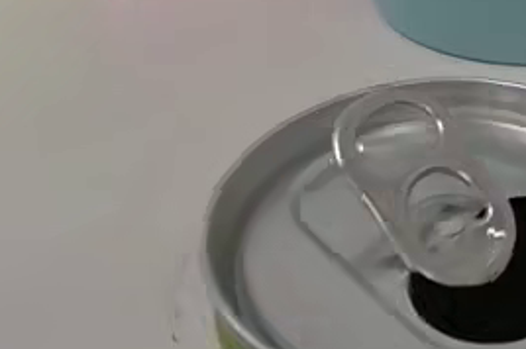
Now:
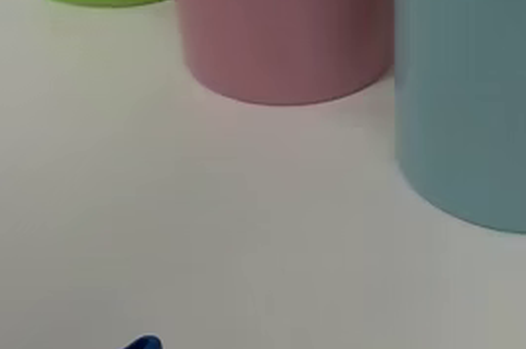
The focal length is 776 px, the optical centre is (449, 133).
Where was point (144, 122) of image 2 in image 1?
[31, 33]
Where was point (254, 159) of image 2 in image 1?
[186, 47]
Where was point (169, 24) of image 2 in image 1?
out of view
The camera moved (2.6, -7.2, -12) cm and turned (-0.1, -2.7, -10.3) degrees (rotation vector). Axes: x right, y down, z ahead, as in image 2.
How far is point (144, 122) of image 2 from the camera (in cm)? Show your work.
Match in image 1: (31, 33)
Lens distortion: small
Without the rotation = (31, 33) rotated by (0.1, 2.7, 10.3) degrees = (101, -34)
Shift in y = -34 - 122 = -156 px
Pixels from centre = -34 - 133 = -167 px
Depth = (focal length * move down - pixels from centre * move ahead) / shift = (776 * (-7.2) - (-167) * (-12)) / (-156) = (-5587.2 - 2004) / (-156) = -7591.2 / (-156) = 48.7 cm
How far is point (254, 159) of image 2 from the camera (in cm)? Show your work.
Match in image 1: (186, 47)
Lens distortion: small
Without the rotation = (186, 47) rotated by (0.1, 2.7, 10.3) degrees = (245, 5)
Shift in y = 5 - 159 = -154 px
Pixels from centre = 5 - 133 = -128 px
Depth = (focal length * move down - pixels from centre * move ahead) / shift = (776 * (-7.2) - (-128) * (-12)) / (-154) = (-5587.2 - 1536) / (-154) = -7123.2 / (-154) = 46.3 cm
